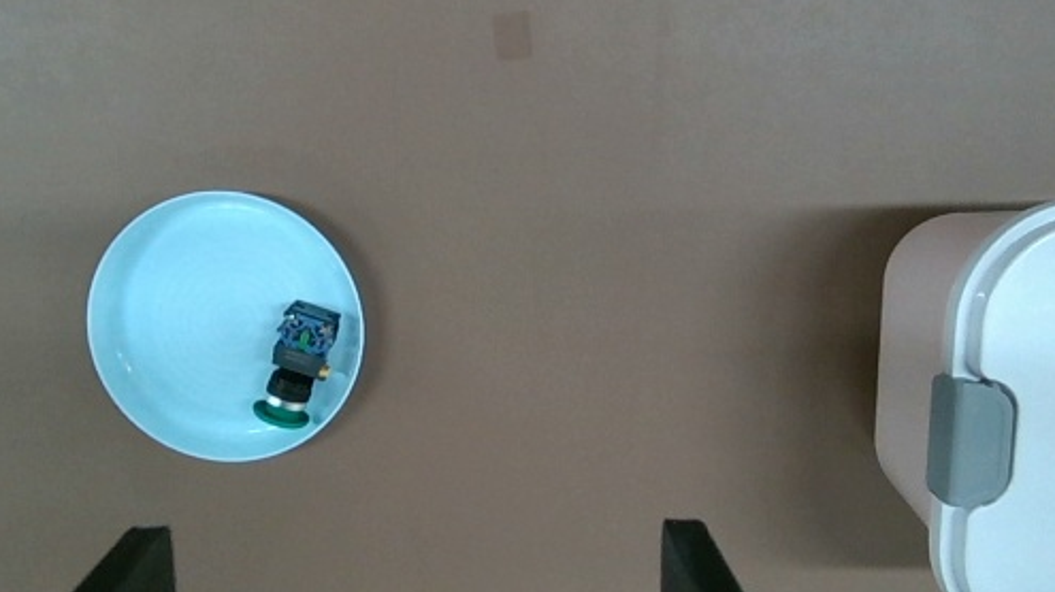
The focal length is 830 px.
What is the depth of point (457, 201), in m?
0.55
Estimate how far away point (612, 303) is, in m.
0.56
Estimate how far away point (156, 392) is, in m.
0.57
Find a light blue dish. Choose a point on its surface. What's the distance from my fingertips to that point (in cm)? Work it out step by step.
Where the fingertips would meet: pixel (423, 538), depth ≈ 16.4 cm
Light blue dish: pixel (197, 282), depth ≈ 56.0 cm
Ahead = object depth − fingertip depth = 56.0 − 16.4 = 39.6 cm
Right of the fingertips ≈ -17.9 cm
Down from the fingertips ≈ -2.5 cm
Straight-line distance = √(ahead² + right² + down²) = √(39.6² + (-17.9)² + (-2.5)²) = 43.5 cm
